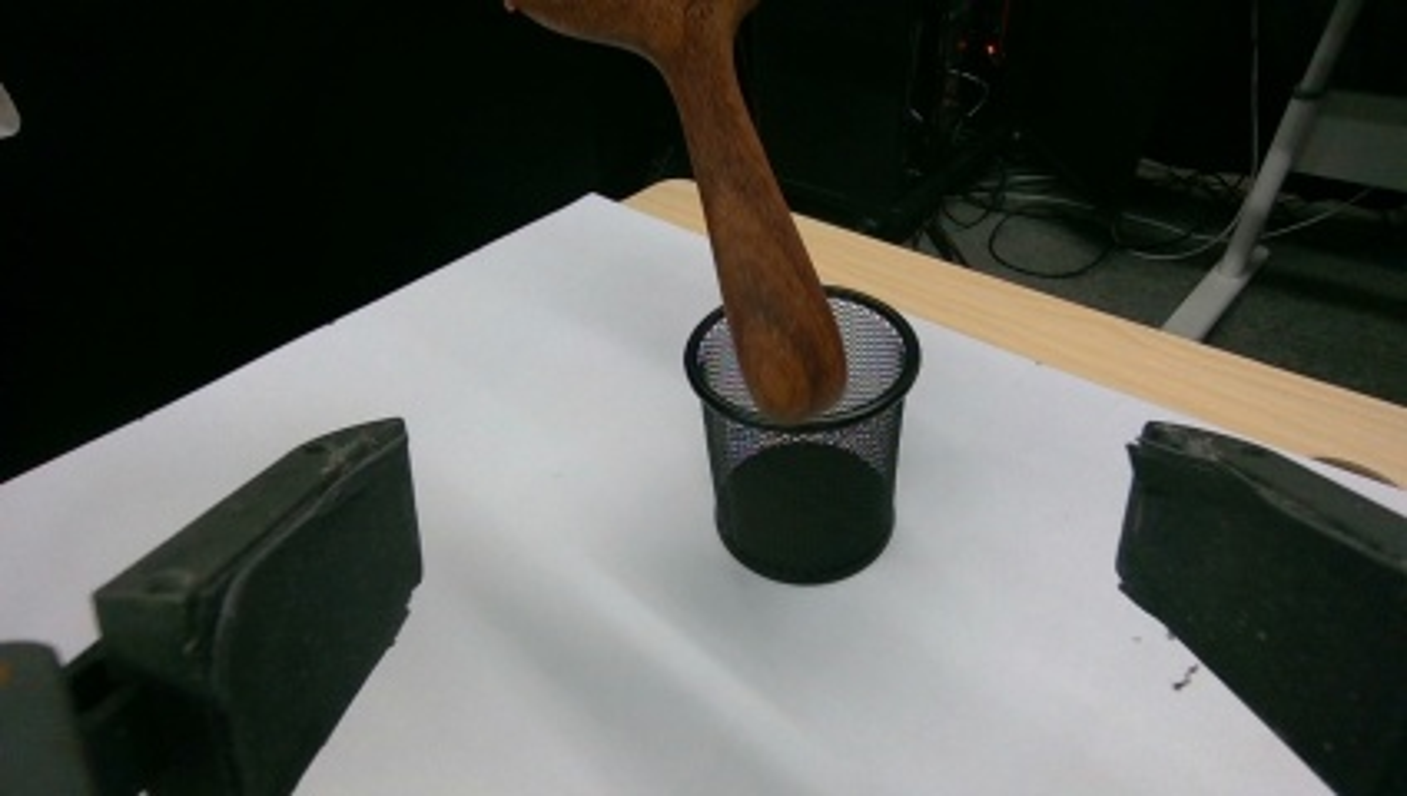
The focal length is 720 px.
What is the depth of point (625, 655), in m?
0.29
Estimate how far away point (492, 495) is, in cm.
37.1
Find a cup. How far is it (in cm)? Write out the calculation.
Position in the image: (804, 475)
Edges: (712, 457), (901, 420)
Apparent size = √((901 − 712)² + (457 − 420)²) = 193 px
Physical size ≈ 7.3 cm
Depth = focal length × physical size ÷ apparent size = 720 × 7.3 ÷ 193 = 27.2 cm
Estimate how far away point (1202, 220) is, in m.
1.67
